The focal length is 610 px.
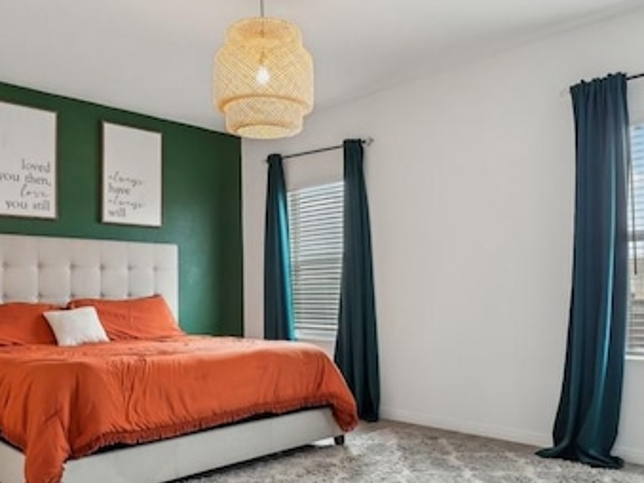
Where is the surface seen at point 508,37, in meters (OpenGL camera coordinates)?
(1.12, 1.22, -3.96)

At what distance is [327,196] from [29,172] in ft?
7.61

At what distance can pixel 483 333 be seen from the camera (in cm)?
413

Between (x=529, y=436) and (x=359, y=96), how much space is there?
9.18 ft

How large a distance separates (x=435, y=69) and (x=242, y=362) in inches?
98.4

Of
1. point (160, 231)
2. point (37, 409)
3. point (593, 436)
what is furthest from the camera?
point (160, 231)

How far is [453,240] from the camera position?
4.33 m

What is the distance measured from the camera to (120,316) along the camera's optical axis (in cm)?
449

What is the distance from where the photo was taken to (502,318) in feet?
13.3

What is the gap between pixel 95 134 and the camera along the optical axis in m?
4.89

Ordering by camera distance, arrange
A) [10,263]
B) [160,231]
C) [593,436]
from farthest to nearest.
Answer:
[160,231] → [10,263] → [593,436]

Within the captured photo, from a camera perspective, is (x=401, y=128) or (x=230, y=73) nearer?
(x=230, y=73)

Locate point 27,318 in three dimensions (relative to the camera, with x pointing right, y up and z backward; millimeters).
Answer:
(-1995, -522, -4009)

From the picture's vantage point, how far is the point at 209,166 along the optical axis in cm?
573

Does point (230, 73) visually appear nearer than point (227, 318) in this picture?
Yes

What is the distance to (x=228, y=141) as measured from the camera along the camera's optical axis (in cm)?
592

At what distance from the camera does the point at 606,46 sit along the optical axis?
3746 mm

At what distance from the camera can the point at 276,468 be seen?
3254 millimetres

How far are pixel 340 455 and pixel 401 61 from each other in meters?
2.59

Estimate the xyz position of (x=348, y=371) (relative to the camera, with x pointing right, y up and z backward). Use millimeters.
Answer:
(200, -1018, -4713)

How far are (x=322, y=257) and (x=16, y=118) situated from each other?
2.55m

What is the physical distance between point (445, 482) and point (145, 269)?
9.91 ft

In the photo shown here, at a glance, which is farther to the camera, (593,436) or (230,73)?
(593,436)
